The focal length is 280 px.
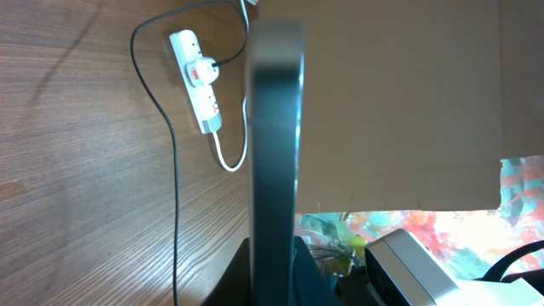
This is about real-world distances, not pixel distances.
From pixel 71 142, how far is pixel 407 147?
84.7 cm

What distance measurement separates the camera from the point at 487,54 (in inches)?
28.94

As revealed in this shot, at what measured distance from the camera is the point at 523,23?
69.5 centimetres

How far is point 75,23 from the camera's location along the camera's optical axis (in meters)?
0.36

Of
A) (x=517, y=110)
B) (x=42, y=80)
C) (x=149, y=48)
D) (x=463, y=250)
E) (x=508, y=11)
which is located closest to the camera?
(x=42, y=80)

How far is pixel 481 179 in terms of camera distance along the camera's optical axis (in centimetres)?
82.1

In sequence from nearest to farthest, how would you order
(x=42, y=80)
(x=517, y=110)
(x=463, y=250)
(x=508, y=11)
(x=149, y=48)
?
(x=42, y=80), (x=149, y=48), (x=508, y=11), (x=517, y=110), (x=463, y=250)

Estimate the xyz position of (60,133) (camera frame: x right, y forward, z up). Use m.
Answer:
(-0.259, 0.337, 0.024)

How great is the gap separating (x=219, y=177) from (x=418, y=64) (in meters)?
0.64

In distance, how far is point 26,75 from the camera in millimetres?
310

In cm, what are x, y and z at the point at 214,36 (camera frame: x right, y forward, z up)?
(-13.9, 67.0, 28.2)

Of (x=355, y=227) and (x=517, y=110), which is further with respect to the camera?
(x=355, y=227)

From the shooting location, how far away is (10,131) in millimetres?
292

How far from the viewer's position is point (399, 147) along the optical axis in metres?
0.87

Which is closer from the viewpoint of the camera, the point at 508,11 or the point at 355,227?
the point at 508,11

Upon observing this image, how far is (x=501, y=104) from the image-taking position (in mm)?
754

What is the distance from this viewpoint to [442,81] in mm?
785

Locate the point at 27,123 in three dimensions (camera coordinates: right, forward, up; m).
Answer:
(-0.272, 0.307, 0.033)

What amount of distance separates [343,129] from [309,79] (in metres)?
0.20

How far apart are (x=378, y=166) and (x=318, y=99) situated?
0.29 m

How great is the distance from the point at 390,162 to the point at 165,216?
70.0 cm

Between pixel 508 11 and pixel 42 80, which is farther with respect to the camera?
pixel 508 11

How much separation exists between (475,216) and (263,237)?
276.6 cm
